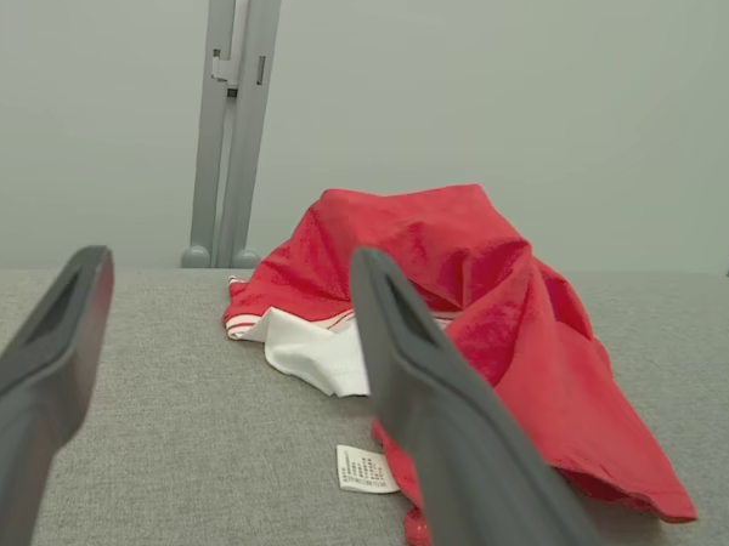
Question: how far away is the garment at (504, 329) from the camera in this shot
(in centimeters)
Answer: 32.9

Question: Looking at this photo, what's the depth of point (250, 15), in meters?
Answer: 0.664

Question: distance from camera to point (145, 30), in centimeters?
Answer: 62.7

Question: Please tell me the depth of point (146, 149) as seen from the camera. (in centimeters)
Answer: 68.9

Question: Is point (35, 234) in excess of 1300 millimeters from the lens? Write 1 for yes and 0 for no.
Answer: 0

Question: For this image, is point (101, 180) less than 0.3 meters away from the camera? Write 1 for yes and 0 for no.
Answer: 0

